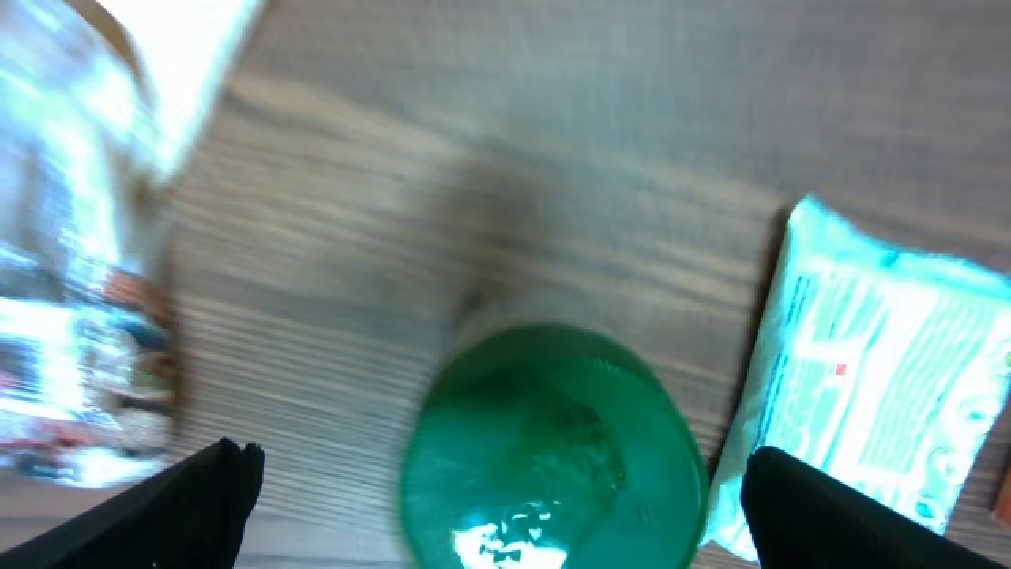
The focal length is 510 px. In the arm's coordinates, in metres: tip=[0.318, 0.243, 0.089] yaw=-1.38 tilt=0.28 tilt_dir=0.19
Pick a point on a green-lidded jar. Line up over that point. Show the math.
Green-lidded jar: pixel (553, 482)
Spot straight below the gripper: (500, 456)
Gap right in the image ≈ 0.010 m
Gap up in the image ≈ -0.005 m
Image right, in the arm's axes = (cos(yaw), sin(yaw)) = (cos(-1.38), sin(-1.38)) = (0.190, -0.982)
Image up, in the arm's axes = (-sin(yaw), cos(yaw)) = (0.982, 0.190)
Move = gap right * image right + gap up * image up = 0.010 * (0.190, -0.982) + (-0.005) * (0.982, 0.190) = (-0.003, -0.011) m
New position = tip + move = (0.318, 0.243) + (-0.003, -0.011) = (0.315, 0.232) m
Distance to move = sqrt((-0.003)^2 + (-0.011)^2) = 0.011 m
Lined up to begin with (within 0.02 m)? 0.011 < 0.02, so yes
